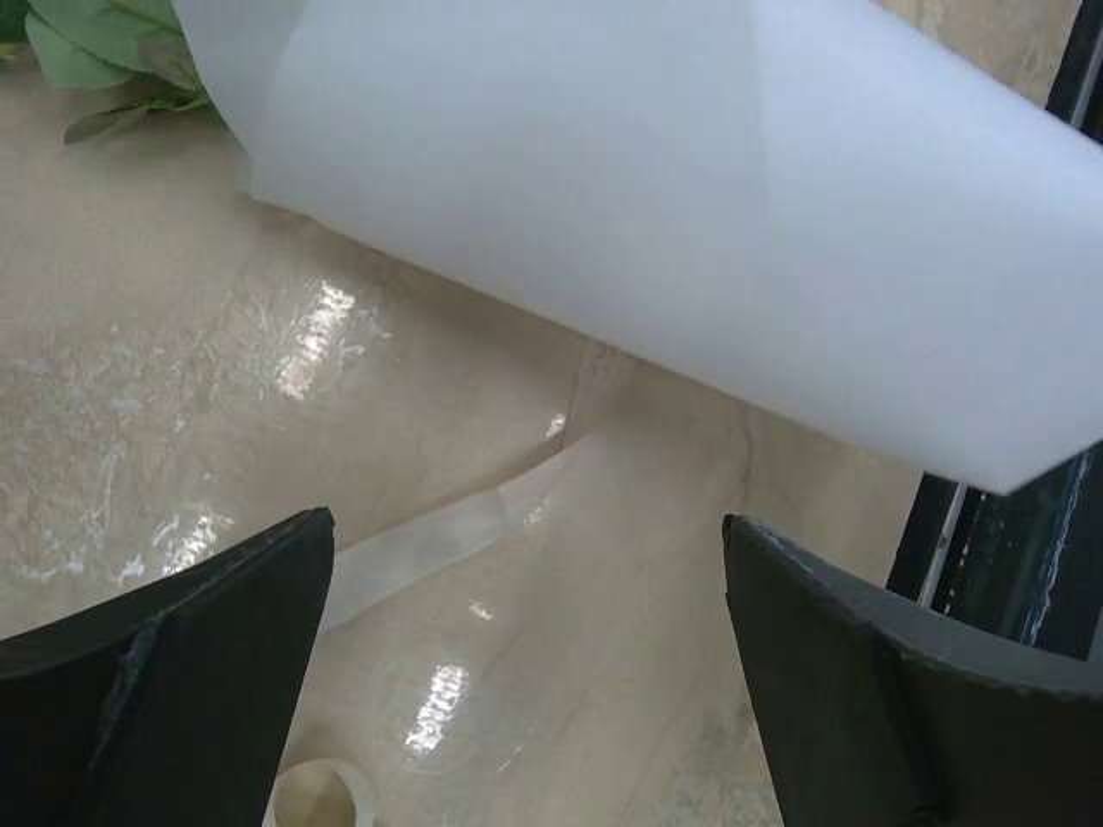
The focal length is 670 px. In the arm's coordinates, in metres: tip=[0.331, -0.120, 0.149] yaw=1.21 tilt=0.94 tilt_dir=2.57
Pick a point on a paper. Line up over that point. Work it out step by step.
Paper: at (864, 293)
Going straight down, the gripper lands at: (445, 498)
Gap right in the picture: about 0.090 m
Gap up in the picture: about 0.060 m
Picture right, in the arm's axes = (cos(yaw), sin(yaw)) = (cos(1.21), sin(1.21)) = (0.353, 0.936)
Picture up, in the arm's axes = (-sin(yaw), cos(yaw)) = (-0.936, 0.353)
Move = gap right * picture right + gap up * picture up = 0.090 * (0.353, 0.936) + 0.060 * (-0.936, 0.353) = (-0.024, 0.105) m
Target = tip + move = (0.331, -0.120) + (-0.024, 0.105) = (0.307, -0.015) m
Length of the move = sqrt((-0.024)^2 + 0.105^2) = 0.108 m
Lined up already (within 0.02 m)? 0.108 >= 0.02, so no
